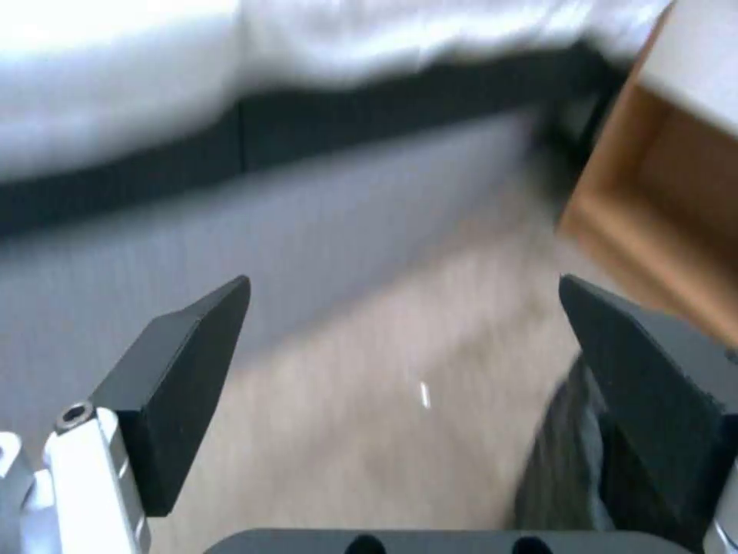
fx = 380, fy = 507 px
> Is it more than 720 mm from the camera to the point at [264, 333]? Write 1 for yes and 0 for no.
0
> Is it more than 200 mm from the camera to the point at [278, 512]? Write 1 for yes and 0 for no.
1
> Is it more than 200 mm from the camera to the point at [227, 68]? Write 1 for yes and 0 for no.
1
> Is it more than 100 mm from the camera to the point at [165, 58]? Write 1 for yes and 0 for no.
1
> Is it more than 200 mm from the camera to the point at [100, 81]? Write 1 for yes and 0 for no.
1
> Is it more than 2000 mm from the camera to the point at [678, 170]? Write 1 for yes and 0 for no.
0
